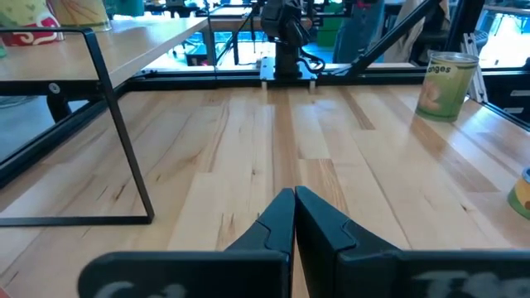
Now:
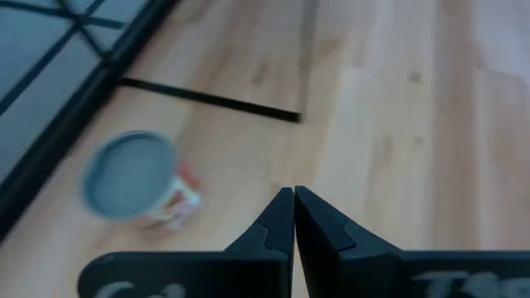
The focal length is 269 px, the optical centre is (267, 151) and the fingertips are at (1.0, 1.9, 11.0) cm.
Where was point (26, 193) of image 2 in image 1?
out of view
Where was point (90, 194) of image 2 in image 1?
out of view
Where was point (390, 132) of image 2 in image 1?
[233, 213]
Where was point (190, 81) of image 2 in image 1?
[44, 209]
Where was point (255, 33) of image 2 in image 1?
[121, 163]
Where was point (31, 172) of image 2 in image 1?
out of view
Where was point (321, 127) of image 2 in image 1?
[172, 222]
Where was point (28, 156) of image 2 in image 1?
out of view
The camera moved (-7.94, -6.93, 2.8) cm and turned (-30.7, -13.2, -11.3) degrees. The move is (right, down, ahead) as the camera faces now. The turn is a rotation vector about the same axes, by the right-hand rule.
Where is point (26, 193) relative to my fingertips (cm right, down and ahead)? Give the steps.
In image 1: out of view, so can't triangulate
Depth by eye ≈ 22.6 cm
Right of the camera ≈ -20.5 cm
Down from the camera ≈ 3.5 cm
From the fingertips = (right, down, depth) - fingertips = (-20.5, 3.5, 22.6) - (1.0, 1.9, 11.0) = (-21.5, 1.6, 11.6) cm
Is that point where the fingertips would close? no
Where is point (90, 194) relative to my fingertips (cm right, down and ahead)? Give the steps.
In image 1: out of view, so can't triangulate
Depth by eye ≈ 17.8 cm
Right of the camera = (x - centre x) · depth / focal length = (90 - 267) · 17.8 / 269 = -11.7 cm
Down from the camera = (y - centre y) · depth / focal length = (194 - 151) · 17.8 / 269 = 2.8 cm
From the fingertips = (right, down, depth) - fingertips = (-11.7, 2.8, 17.8) - (1.0, 1.9, 11.0) = (-12.7, 0.9, 6.8) cm
Is that point where the fingertips would close? no
